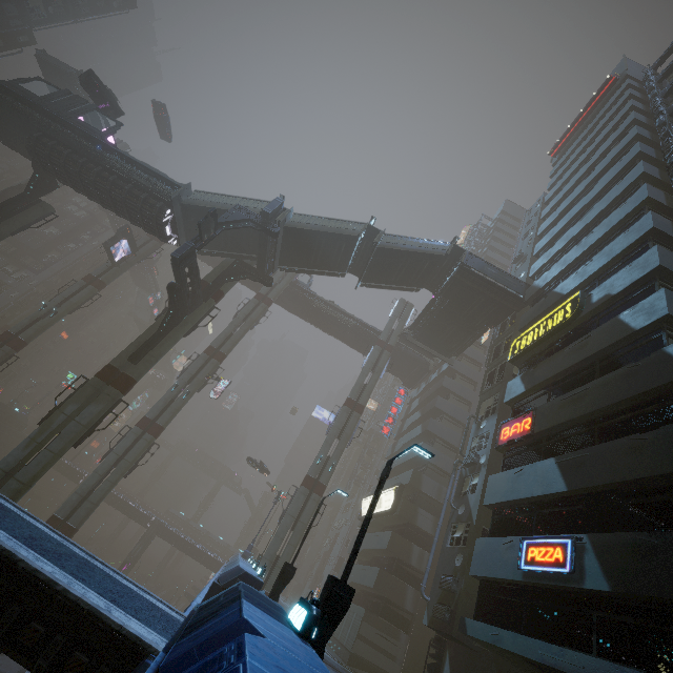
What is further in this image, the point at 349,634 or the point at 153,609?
the point at 349,634

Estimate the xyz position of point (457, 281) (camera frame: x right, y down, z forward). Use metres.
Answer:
(10.13, -4.60, 28.06)

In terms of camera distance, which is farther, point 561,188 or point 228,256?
point 561,188

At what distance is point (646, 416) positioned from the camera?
10977mm

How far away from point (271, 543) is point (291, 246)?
24.3 meters

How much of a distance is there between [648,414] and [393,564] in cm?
2558

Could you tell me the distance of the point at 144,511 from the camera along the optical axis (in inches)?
2265

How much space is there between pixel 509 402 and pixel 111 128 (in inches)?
1304

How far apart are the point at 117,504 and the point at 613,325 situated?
2670 inches

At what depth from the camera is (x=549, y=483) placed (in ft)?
42.1

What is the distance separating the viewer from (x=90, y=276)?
36.4 m

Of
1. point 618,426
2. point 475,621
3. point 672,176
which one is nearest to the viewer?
point 618,426

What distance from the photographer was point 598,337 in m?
14.7

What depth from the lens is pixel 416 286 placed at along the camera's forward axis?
99.8 feet

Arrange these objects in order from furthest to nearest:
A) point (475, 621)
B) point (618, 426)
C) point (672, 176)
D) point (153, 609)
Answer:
1. point (672, 176)
2. point (475, 621)
3. point (618, 426)
4. point (153, 609)

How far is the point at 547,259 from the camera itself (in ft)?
80.9

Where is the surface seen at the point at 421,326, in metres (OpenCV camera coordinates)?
(8.55, -1.01, 33.97)

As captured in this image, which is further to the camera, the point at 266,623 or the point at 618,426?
the point at 618,426

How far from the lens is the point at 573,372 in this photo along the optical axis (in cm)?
1549

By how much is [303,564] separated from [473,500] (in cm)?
5698

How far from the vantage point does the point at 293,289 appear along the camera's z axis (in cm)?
4441

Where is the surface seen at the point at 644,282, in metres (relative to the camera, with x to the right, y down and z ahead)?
(13.09, -2.30, 14.32)

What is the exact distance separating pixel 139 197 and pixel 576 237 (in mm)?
29940
